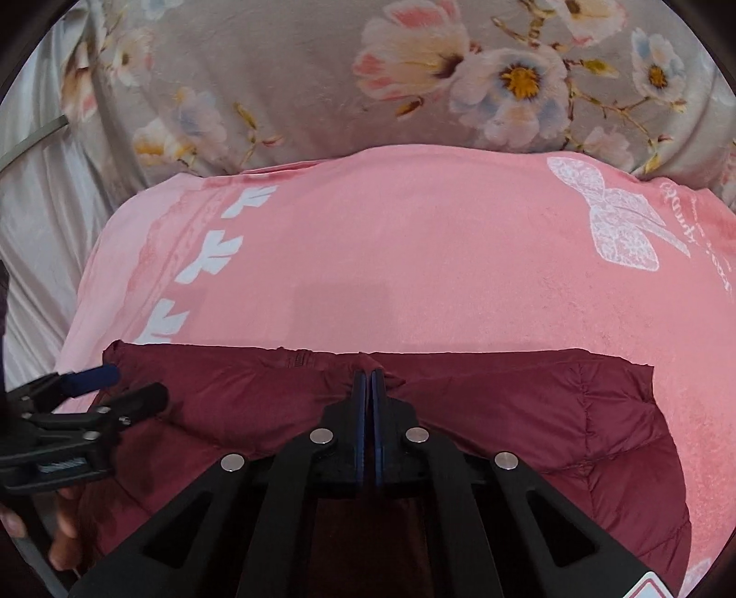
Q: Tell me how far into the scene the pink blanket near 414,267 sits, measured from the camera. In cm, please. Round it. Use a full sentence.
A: The range from the camera to the pink blanket near 414,267 is 28 cm.
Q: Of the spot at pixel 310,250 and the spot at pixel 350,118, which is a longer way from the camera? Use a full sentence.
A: Of the spot at pixel 310,250 and the spot at pixel 350,118, the one sitting further away is the spot at pixel 350,118.
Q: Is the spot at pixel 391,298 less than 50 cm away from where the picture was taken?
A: yes
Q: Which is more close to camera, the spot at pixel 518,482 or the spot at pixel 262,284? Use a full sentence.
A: In the comparison between the spot at pixel 518,482 and the spot at pixel 262,284, the closer to the camera is the spot at pixel 518,482.
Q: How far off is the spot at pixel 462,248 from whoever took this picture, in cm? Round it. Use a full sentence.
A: Along the camera's viewing axis, the spot at pixel 462,248 is 28 cm out.
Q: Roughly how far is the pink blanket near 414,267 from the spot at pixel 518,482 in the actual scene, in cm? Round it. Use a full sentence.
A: The distance separating the pink blanket near 414,267 and the spot at pixel 518,482 is roughly 24 cm.
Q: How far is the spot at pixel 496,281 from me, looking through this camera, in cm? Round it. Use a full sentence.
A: From the look of it, the spot at pixel 496,281 is 25 cm from the camera.
